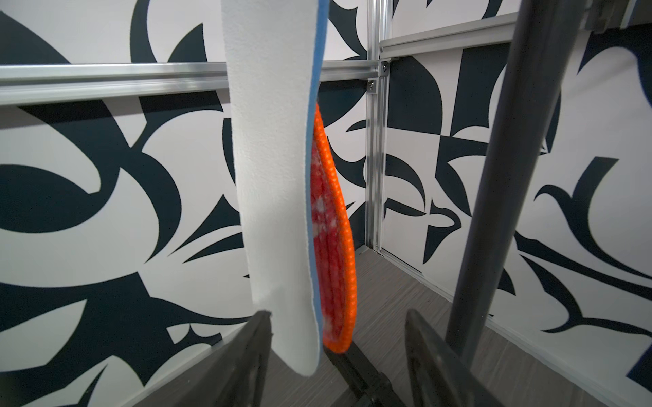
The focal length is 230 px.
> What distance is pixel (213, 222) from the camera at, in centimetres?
37
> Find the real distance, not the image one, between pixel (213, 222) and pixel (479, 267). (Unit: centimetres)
37
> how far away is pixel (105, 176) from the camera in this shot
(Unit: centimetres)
28
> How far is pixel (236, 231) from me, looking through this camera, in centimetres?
40
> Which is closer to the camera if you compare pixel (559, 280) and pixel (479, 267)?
pixel (479, 267)
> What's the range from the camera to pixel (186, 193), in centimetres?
34
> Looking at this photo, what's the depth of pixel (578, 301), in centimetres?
35
